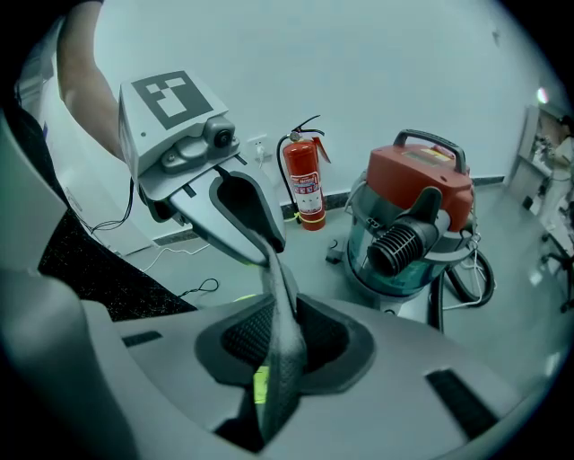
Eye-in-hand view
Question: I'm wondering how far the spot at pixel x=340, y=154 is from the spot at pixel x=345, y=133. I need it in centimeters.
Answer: About 9.7 centimeters.

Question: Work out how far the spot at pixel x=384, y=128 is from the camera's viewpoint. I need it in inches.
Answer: About 17.2 inches.

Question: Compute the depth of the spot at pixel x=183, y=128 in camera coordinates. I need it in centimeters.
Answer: About 7.4 centimeters.

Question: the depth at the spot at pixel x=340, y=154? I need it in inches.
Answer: About 21.3 inches.

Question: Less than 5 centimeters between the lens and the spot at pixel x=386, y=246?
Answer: No.

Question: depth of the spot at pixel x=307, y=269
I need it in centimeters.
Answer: About 53.7 centimeters.

